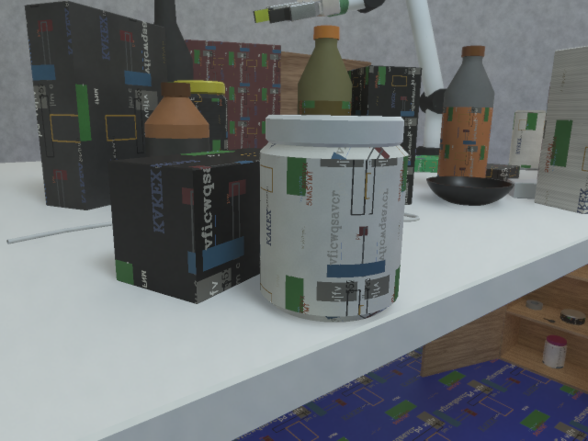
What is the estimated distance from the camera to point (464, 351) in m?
1.879

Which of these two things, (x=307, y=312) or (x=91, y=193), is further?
(x=91, y=193)

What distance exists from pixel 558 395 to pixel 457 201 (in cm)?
155.3

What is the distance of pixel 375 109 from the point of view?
0.531m

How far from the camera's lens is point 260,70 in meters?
0.776

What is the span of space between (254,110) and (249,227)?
530mm

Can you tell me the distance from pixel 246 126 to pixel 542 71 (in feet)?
10.987

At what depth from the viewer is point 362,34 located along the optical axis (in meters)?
3.376

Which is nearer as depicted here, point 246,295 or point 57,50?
point 246,295

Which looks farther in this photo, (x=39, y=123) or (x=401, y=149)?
(x=39, y=123)

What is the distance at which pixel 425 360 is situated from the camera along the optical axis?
5.921 feet

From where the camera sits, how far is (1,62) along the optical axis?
139.34 inches

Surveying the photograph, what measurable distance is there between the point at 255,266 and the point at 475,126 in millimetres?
445

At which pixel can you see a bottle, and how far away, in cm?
[467, 118], 62.3 cm

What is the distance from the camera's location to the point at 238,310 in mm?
257

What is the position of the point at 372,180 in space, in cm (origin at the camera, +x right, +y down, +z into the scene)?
(3.8, -2.0, 22.5)

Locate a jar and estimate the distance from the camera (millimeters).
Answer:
(332, 214), 225 millimeters

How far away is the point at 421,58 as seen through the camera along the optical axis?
3.396 ft

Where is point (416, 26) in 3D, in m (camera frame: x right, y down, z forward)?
(0.270, -0.428, 1.011)
